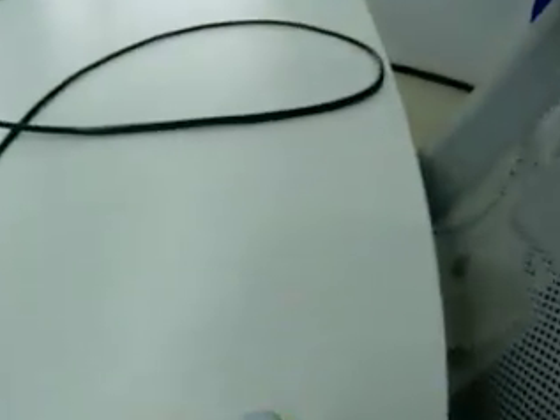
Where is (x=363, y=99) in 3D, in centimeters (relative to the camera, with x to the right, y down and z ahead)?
(7.0, -9.5, 30.3)

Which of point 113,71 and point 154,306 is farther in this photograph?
point 113,71

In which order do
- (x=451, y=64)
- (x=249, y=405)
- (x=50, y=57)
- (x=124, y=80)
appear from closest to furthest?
1. (x=249, y=405)
2. (x=124, y=80)
3. (x=50, y=57)
4. (x=451, y=64)

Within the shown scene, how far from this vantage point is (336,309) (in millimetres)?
158

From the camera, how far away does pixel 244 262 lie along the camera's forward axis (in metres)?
0.172

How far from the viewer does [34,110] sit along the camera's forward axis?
267 millimetres

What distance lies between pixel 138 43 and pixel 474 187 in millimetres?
361

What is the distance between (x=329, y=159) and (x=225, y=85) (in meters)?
0.123

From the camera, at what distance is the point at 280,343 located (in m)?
0.145

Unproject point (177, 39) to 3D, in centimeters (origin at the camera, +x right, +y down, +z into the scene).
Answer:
(-11.1, -19.9, 38.7)

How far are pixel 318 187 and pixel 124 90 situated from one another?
0.635 feet

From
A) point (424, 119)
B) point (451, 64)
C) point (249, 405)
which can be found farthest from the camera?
point (451, 64)

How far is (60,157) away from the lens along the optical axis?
222mm

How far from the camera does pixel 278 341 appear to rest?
145 millimetres

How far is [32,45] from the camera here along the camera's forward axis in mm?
418

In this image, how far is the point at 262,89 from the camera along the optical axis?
29.9cm

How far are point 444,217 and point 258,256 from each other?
126 mm

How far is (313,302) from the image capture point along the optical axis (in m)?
0.160

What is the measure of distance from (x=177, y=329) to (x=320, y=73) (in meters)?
0.272

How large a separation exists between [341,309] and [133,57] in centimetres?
33.3

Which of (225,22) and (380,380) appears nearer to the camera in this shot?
(380,380)

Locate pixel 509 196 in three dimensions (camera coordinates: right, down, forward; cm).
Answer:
(13.4, -1.3, 19.0)

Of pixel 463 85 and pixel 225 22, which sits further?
pixel 463 85
